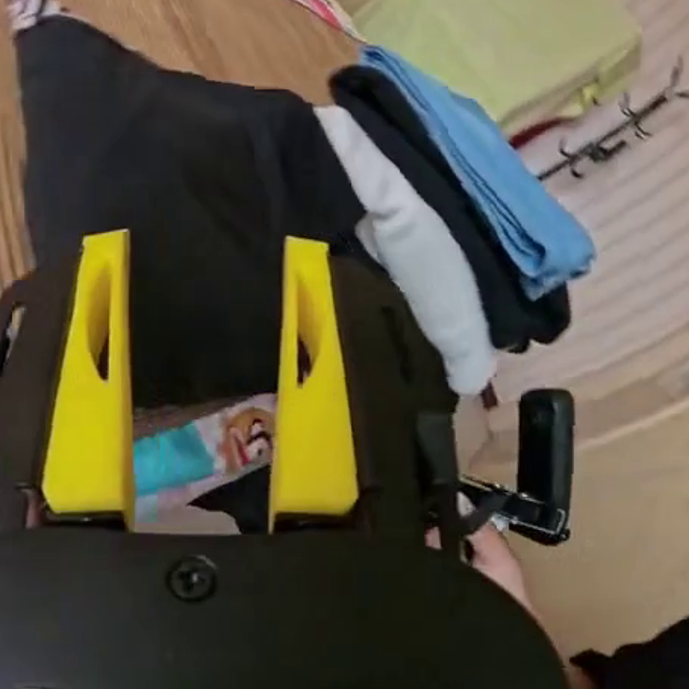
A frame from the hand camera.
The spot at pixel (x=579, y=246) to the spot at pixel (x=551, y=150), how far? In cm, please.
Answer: 253.7
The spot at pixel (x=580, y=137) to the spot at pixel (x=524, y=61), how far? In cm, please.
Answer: 74.7
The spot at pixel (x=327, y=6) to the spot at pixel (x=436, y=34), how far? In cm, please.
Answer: 108.1
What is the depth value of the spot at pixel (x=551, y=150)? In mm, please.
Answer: 2459
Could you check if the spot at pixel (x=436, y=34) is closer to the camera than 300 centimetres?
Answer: Yes.
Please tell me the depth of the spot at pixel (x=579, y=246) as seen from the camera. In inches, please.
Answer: 17.1
